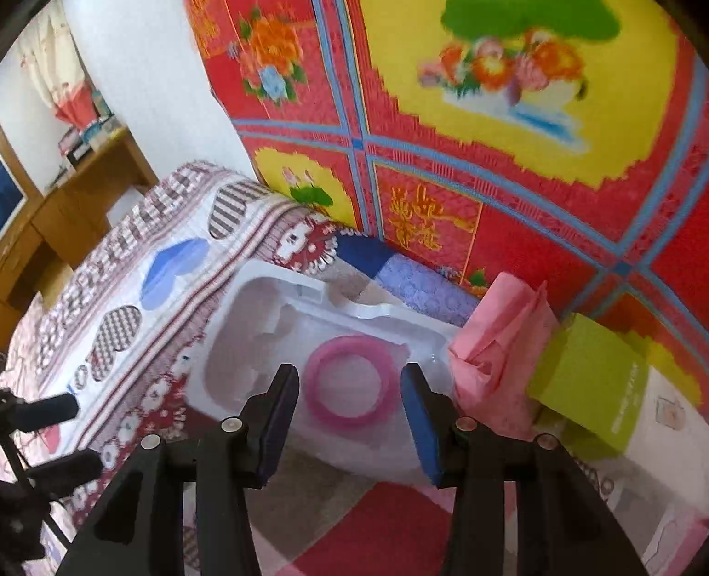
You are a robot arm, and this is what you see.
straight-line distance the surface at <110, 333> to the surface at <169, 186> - 213 mm
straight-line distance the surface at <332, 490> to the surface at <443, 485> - 80 mm
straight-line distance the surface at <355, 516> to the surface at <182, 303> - 190 mm
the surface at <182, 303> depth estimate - 193 mm
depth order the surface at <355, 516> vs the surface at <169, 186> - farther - the surface at <169, 186>
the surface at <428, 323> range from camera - 146 mm
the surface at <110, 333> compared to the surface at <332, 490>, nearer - the surface at <332, 490>
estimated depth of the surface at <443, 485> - 62 mm
